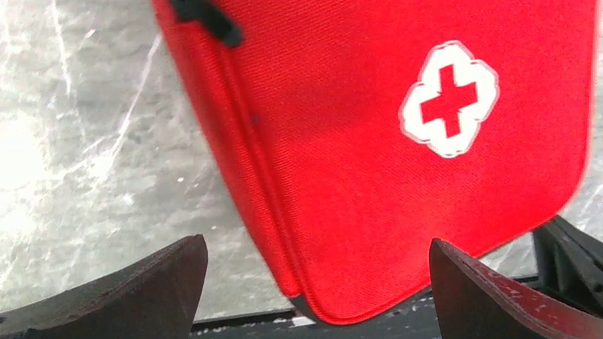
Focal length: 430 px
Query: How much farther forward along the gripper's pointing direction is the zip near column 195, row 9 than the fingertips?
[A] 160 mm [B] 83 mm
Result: [B] 83 mm
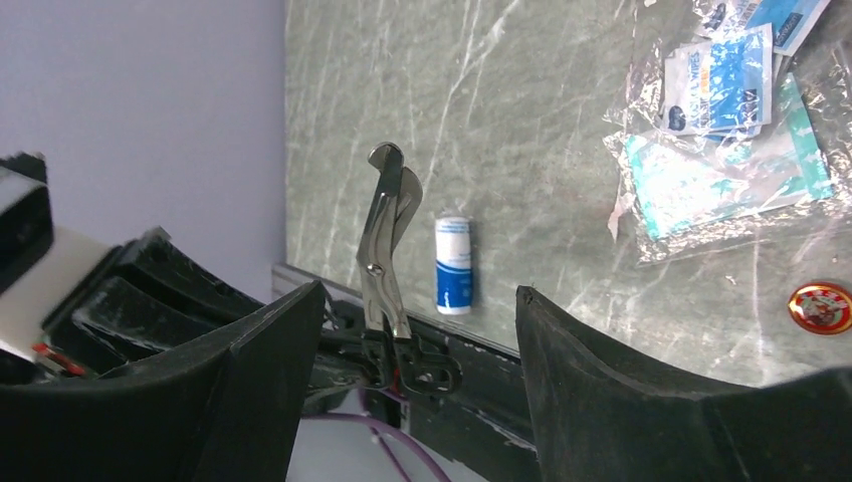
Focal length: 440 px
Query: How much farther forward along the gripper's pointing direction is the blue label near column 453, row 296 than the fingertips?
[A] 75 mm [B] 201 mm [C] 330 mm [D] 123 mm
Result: [D] 123 mm
